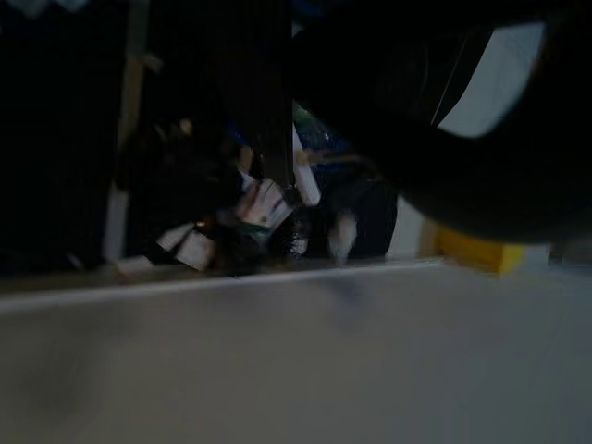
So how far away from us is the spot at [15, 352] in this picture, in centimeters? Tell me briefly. The spot at [15, 352] appears at a camera distance of 38.2 cm.
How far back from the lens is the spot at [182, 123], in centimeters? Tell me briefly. The spot at [182, 123] sits 61.8 cm from the camera.
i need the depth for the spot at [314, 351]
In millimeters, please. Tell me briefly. From the lens, the spot at [314, 351] is about 490 mm away.
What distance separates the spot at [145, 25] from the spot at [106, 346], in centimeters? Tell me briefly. distance from the spot at [145, 25] to the spot at [106, 346] is roughly 46.9 cm
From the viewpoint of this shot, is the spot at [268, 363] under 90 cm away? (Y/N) Y.
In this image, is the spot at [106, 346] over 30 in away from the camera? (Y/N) N.
